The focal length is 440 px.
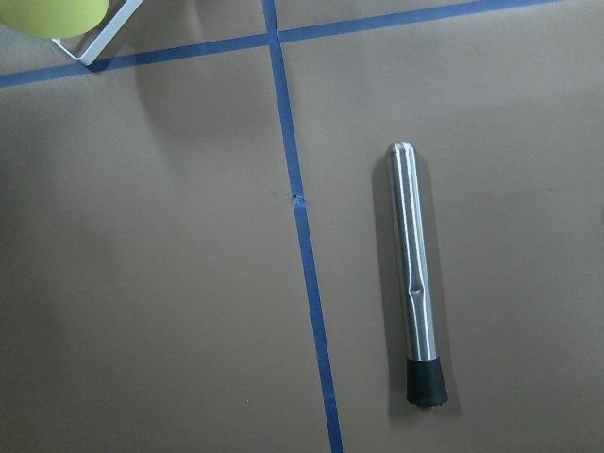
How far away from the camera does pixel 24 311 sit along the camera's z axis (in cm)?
36.1

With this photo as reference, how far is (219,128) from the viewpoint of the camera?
1.183ft

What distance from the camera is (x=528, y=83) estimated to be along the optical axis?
36.2 centimetres

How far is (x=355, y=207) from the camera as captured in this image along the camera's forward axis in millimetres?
362

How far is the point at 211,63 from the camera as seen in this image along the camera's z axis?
360mm

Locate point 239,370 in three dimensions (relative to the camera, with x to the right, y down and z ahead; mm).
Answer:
(-52, 117, 363)

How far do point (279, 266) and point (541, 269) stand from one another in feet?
0.712

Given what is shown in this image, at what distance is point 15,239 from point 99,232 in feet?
0.228

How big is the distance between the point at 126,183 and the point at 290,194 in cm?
13.4

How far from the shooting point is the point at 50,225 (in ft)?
1.181

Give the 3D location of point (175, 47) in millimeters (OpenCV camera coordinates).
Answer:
(-104, -148, 359)

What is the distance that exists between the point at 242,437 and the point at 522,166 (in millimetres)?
323

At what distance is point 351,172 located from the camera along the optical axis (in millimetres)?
362

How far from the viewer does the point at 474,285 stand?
36.4 centimetres

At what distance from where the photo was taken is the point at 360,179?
1.188 feet

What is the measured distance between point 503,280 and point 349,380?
15.2 centimetres

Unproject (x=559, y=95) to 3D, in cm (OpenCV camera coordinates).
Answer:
(21.2, -11.0, 36.2)

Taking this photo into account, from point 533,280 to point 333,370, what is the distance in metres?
0.182
